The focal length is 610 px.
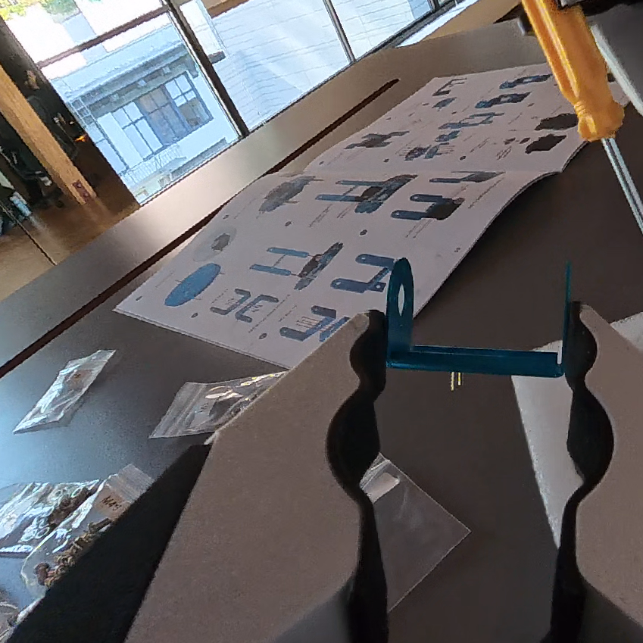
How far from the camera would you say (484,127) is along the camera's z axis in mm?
494

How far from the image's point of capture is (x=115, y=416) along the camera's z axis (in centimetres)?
38.5

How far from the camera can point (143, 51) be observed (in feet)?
13.223

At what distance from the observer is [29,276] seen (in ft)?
9.887

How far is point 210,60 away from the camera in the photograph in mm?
4262

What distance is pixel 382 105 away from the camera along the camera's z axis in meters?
0.693

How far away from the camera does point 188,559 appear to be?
0.080m

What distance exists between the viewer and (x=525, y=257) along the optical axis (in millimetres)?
316
